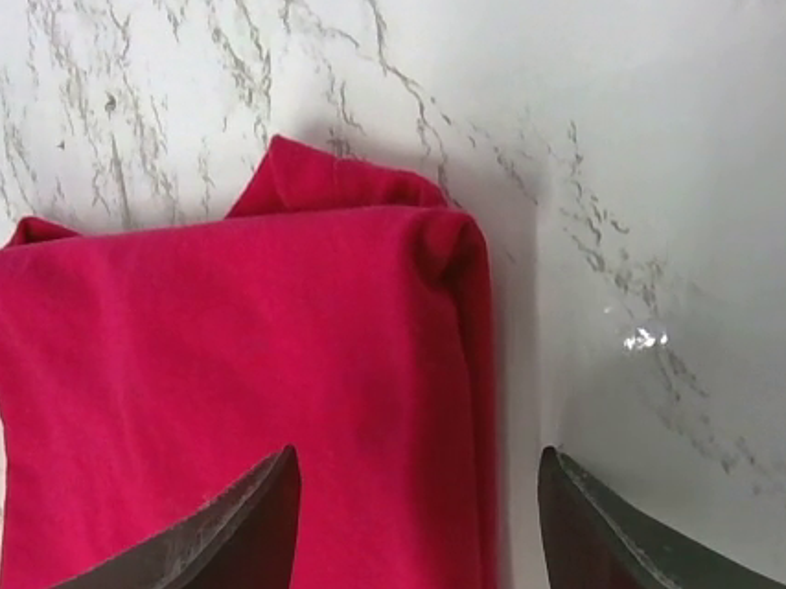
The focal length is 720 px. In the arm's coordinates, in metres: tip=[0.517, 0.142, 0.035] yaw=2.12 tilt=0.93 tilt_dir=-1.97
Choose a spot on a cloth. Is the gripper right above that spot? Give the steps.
Cloth: at (317, 321)
Spot straight below the gripper: (418, 470)
Gap right in the image ~ -0.026 m
Gap up in the image ~ 0.030 m
Image right, in the arm's axes = (cos(yaw), sin(yaw)) = (cos(2.12), sin(2.12)) = (-0.522, 0.853)
Image up, in the arm's axes = (-sin(yaw), cos(yaw)) = (-0.853, -0.522)
Move = gap right * image right + gap up * image up = -0.026 * (-0.522, 0.853) + 0.030 * (-0.853, -0.522) = (-0.012, -0.038) m
Target = tip + move = (0.517, 0.142) + (-0.012, -0.038) = (0.505, 0.104) m
Distance to move = sqrt((-0.012)**2 + (-0.038)**2) = 0.040 m
Lined up (within 0.02 m)? 0.040 >= 0.02, so no
